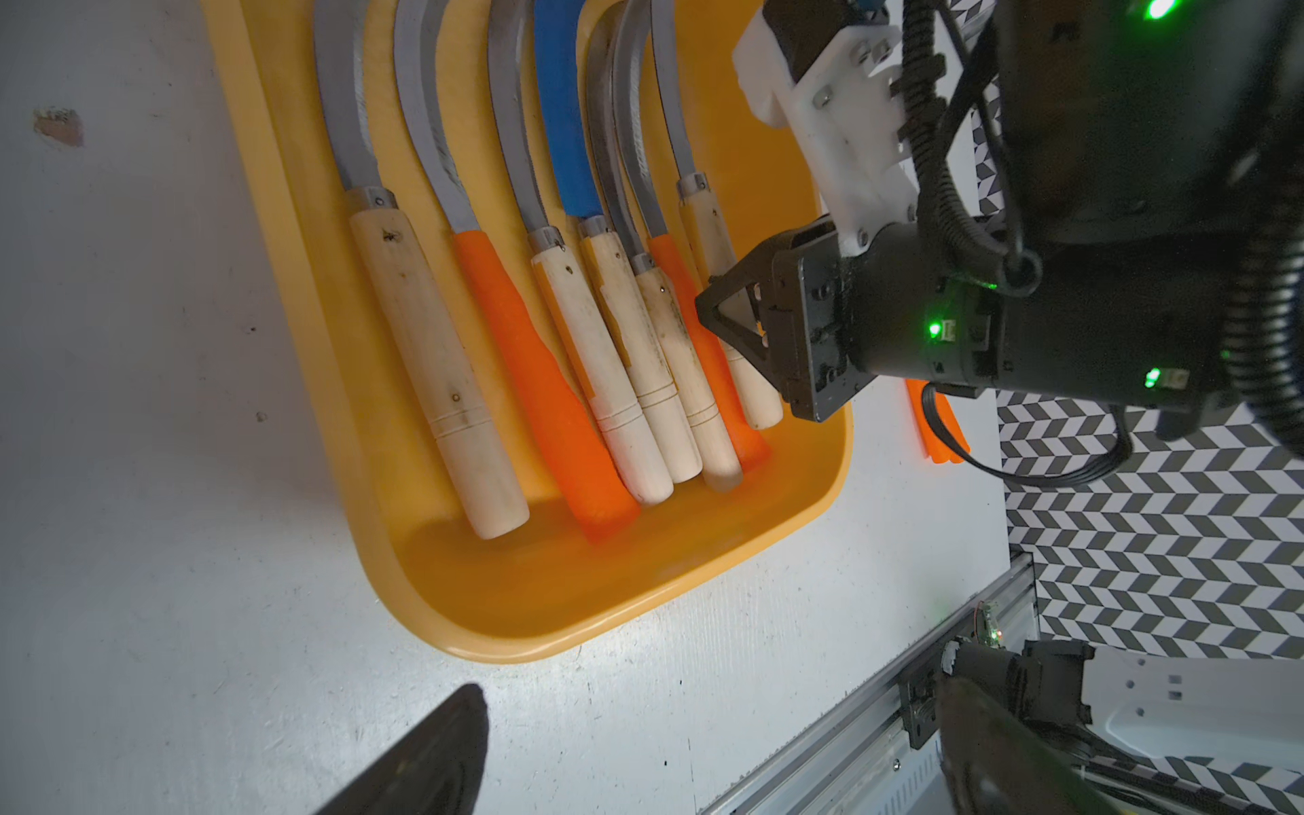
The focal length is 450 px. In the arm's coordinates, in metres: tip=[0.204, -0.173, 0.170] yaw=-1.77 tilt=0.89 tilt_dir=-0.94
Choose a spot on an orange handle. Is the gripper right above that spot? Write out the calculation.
Orange handle: pixel (572, 448)
Going straight down, the gripper lands at: (468, 582)
Offset right in the picture ~ 0.038 m
Offset up in the picture ~ 0.058 m
Picture right, in the arm's axes = (cos(yaw), sin(yaw)) = (cos(-1.77), sin(-1.77)) = (-0.198, -0.980)
Picture up, in the arm's axes = (-sin(yaw), cos(yaw)) = (0.980, -0.198)
Move = offset right * picture right + offset up * picture up = 0.038 * (-0.198, -0.980) + 0.058 * (0.980, -0.198) = (0.049, -0.049) m
Target = tip + move = (0.204, -0.173) + (0.049, -0.049) = (0.253, -0.222) m
Length of the move = sqrt(0.049**2 + (-0.049)**2) = 0.069 m
Lined up (within 0.02 m)? 0.069 >= 0.02, so no
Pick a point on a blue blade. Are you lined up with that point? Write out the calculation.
Blue blade: pixel (554, 46)
Going straight down, the gripper lands at: (468, 582)
Offset right in the picture ~ 0.017 m
Offset up in the picture ~ 0.245 m
Picture right, in the arm's axes = (cos(yaw), sin(yaw)) = (cos(-1.77), sin(-1.77)) = (-0.198, -0.980)
Picture up, in the arm's axes = (-sin(yaw), cos(yaw)) = (0.980, -0.198)
Move = offset right * picture right + offset up * picture up = 0.017 * (-0.198, -0.980) + 0.245 * (0.980, -0.198) = (0.237, -0.065) m
Target = tip + move = (0.204, -0.173) + (0.237, -0.065) = (0.441, -0.238) m
Length of the move = sqrt(0.237**2 + (-0.065)**2) = 0.246 m
Lined up (within 0.02 m)? 0.246 >= 0.02, so no
